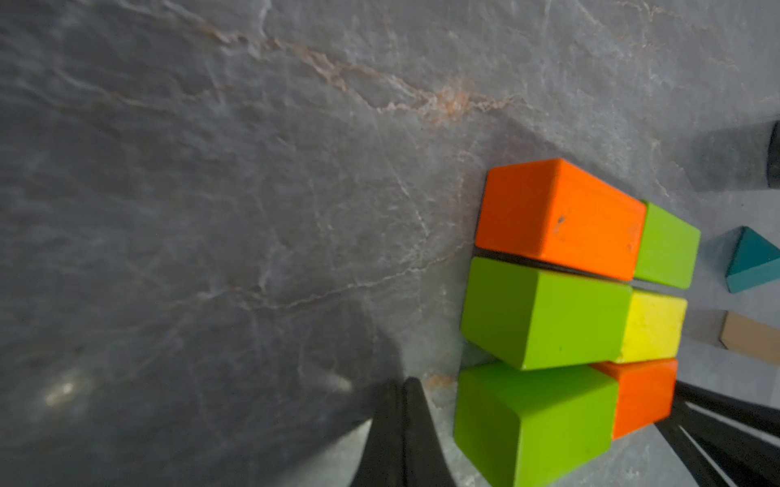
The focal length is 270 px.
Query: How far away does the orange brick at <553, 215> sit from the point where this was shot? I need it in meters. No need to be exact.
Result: Looks like 0.08 meters.
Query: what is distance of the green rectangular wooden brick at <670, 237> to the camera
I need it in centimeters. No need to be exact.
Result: That's 12 centimeters.
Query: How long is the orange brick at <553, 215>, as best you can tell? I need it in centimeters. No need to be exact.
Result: 6 centimeters.
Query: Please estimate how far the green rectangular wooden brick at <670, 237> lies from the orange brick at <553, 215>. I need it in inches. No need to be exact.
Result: It comes to 3 inches.
